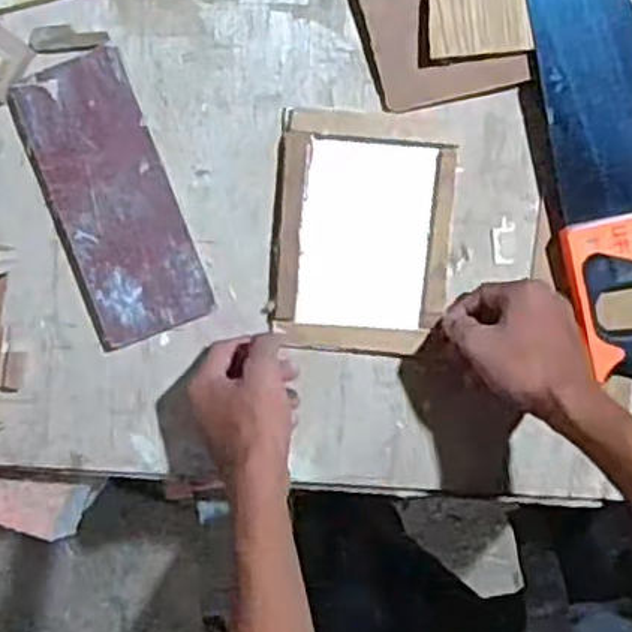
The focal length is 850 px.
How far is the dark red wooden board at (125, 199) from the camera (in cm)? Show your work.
Edges: (56, 64), (163, 333)
Real size ≈ 22.5 cm
Size in pixels = sqrt((163 - 56)^2 + (333 - 64)^2) = 289 px
Depth = focal length * real size / size in pixels = 850 * 22.5 / 289 = 66.2 cm
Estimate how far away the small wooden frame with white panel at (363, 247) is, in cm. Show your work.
Edges: (363, 112), (363, 353)
Real size ≈ 18.7 cm
Size in pixels = 353 - 112 = 241 px
Depth = focal length * real size / size in pixels = 850 * 18.7 / 241 = 66.0 cm
